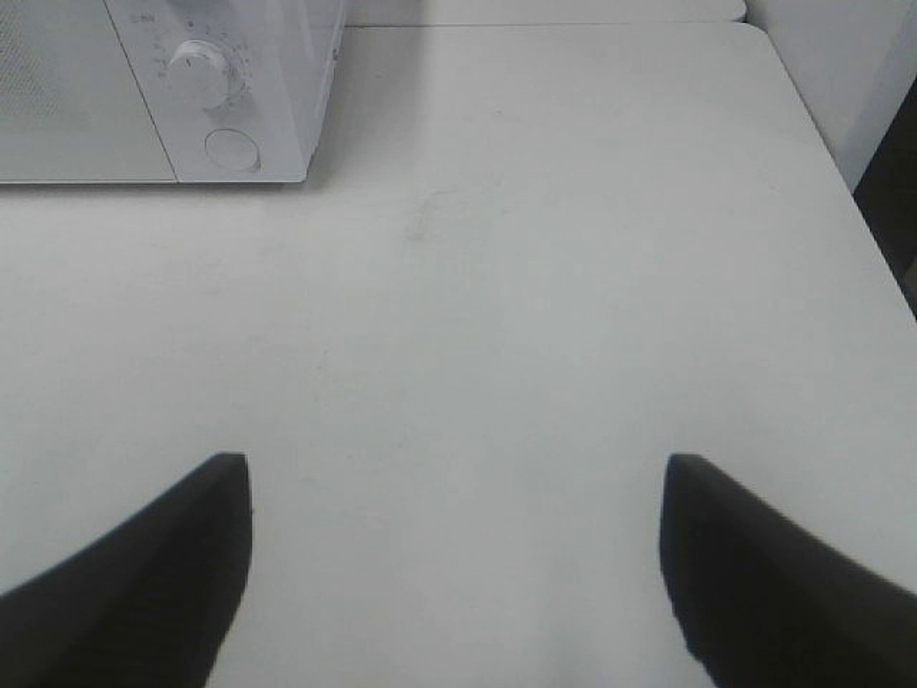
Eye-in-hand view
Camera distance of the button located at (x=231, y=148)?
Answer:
49.3 centimeters
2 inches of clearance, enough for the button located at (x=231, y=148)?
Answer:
yes
